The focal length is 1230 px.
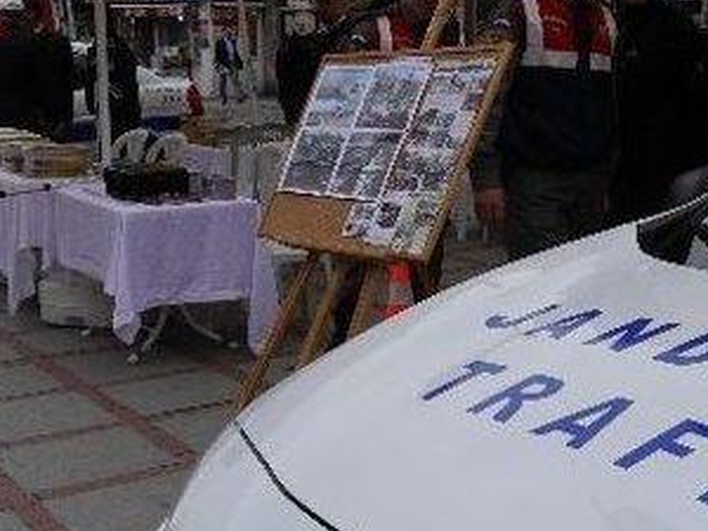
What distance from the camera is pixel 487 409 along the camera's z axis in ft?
5.83

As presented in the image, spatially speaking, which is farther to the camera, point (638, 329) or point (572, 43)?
point (572, 43)

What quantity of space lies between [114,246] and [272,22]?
94.6 ft

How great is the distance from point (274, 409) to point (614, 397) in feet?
2.17

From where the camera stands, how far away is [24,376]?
597 centimetres

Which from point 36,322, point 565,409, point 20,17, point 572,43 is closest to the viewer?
point 565,409

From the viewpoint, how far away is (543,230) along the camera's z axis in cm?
436

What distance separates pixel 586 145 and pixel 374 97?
2.50 feet

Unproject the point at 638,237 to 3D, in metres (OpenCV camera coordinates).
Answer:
(0.59, -0.06, 2.49)

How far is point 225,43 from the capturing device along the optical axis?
31817mm

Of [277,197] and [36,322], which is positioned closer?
[277,197]

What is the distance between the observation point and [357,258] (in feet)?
13.3

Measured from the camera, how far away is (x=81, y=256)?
6.23m

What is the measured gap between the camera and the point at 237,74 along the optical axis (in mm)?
26783

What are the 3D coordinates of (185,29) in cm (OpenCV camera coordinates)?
(-512, -725, 3861)

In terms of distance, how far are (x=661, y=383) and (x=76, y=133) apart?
29.5 feet

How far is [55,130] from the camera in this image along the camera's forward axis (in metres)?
9.23

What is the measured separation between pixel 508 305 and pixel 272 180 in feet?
15.4

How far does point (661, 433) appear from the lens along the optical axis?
5.15 ft

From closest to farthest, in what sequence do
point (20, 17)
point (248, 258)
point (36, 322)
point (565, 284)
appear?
point (565, 284) → point (248, 258) → point (36, 322) → point (20, 17)

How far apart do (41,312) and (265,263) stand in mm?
1709

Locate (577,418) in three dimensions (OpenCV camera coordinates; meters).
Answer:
(0.31, 0.21, 1.67)

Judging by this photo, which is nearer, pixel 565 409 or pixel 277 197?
pixel 565 409
